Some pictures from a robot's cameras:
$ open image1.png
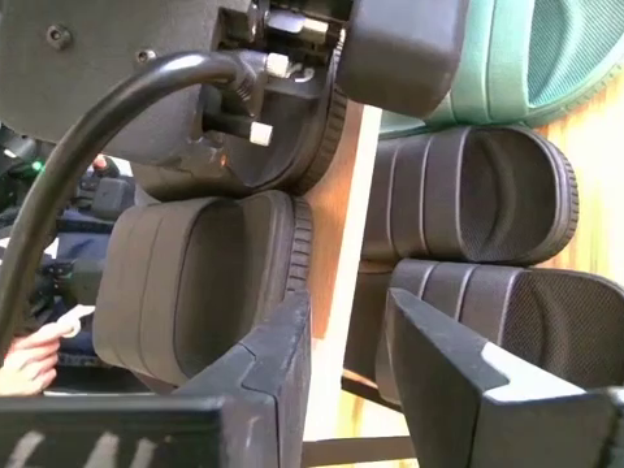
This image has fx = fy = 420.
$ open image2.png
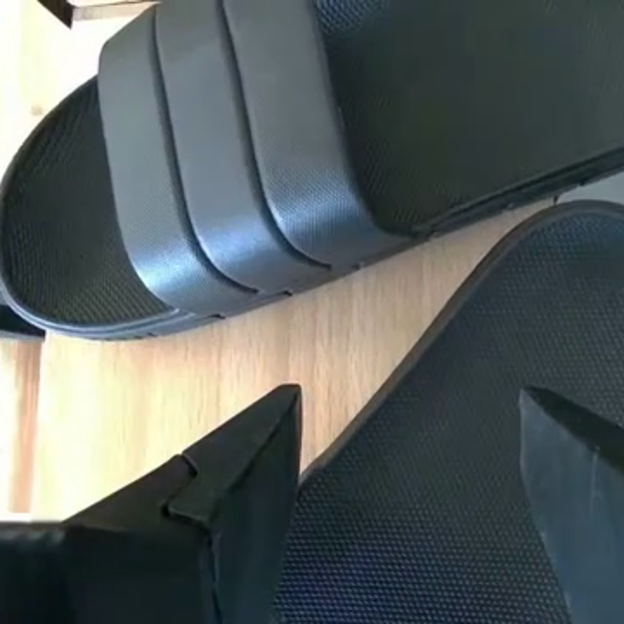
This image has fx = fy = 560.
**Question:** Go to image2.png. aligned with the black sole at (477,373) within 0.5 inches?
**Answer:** no

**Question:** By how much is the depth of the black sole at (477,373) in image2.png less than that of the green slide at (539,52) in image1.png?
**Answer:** 3.6 inches

